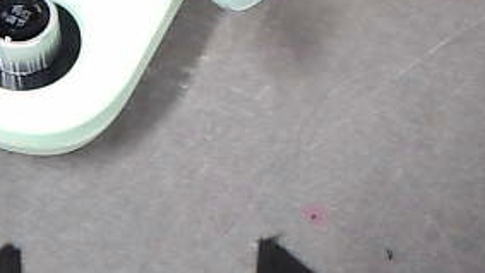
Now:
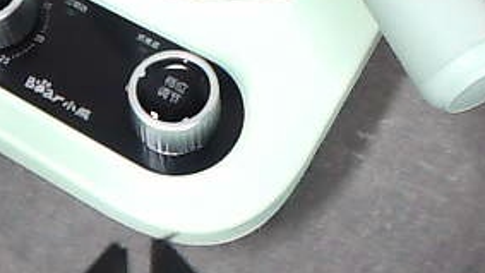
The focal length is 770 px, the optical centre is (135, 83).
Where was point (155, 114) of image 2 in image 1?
[5, 37]
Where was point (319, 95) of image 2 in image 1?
[142, 22]
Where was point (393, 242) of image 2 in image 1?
[213, 150]
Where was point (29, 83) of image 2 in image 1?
out of view
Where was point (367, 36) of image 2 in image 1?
out of view
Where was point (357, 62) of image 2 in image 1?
out of view
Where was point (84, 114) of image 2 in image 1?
out of view
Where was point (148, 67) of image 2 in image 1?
out of view
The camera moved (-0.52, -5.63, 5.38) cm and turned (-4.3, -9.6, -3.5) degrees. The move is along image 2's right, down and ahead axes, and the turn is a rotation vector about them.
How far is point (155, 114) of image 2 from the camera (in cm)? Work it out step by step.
Same point in image 1: (5, 37)
Lens distortion: small
With the camera's turn undone = (5, 37) rotated by (4.3, 9.6, 3.5) degrees = (140, -24)
Parallax in y = -24 − 114 = -138 px
Pixels from centre = -24 − 83 = -107 px
Depth = (focal length × move down − pixels from centre × move ahead) ÷ parallax = (770 × (-5.63) − (-107) × 5.38) ÷ (-138) = (-4335.1 − (-575.66)) ÷ (-138) = -3759.44 ÷ (-138) = 27.2 cm
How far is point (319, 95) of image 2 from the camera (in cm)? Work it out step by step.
Same point in image 1: (142, 22)
Lens distortion: small
With the camera's turn undone = (142, 22) rotated by (4.3, 9.6, 3.5) degrees = (279, -34)
Parallax in y = -34 − 95 = -129 px
Pixels from centre = -34 − 83 = -117 px
Depth = (focal length × move down − pixels from centre × move ahead) ÷ parallax = (770 × (-5.63) − (-117) × 5.38) ÷ (-129) = (-4335.1 − (-629.46)) ÷ (-129) = -3705.64 ÷ (-129) = 28.7 cm
